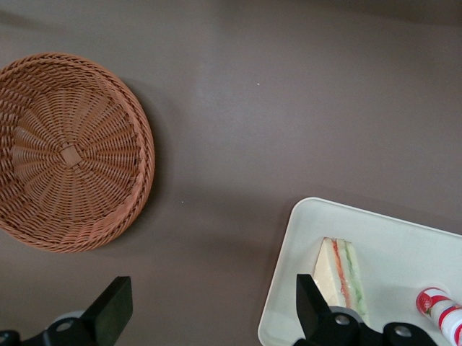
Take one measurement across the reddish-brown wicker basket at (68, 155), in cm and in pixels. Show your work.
Physical span ≈ 28.4 cm
Edge pixels: (77, 56), (77, 251)
Apparent span = 251 - 56 = 195 px
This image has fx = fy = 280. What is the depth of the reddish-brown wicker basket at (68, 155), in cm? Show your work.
Distance from the camera = focal length · physical span / apparent span = 280 · 28.4 / 195 = 40.8 cm
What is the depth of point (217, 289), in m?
0.466
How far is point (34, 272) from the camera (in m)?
0.485
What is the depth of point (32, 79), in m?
0.423
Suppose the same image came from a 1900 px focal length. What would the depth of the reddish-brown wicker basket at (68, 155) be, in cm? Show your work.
Distance from the camera = focal length · physical span / apparent span = 1900 · 28.4 / 195 = 276.7 cm
